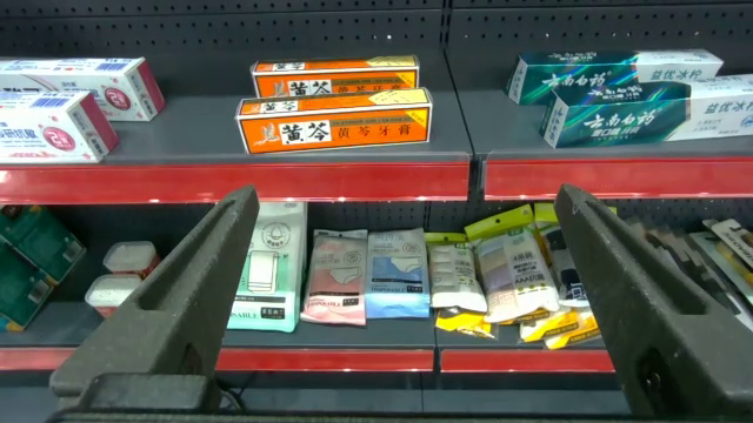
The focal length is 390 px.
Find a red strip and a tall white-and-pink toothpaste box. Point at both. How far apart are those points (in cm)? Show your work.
Red strip: pixel (691, 176), depth ≈ 38.6 cm
Tall white-and-pink toothpaste box: pixel (55, 128), depth ≈ 36.5 cm
Offset in the image plane ≈ 61.8 cm
Depth offset = 38.6 - 36.5 = 2.1 cm
Distance = sqrt(offset in the image plane^2 + depth offset^2) = sqrt(61.8^2 + 2.1^2) = 61.8 cm
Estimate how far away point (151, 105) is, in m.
0.452
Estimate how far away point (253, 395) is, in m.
0.982
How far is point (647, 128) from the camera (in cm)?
38.5
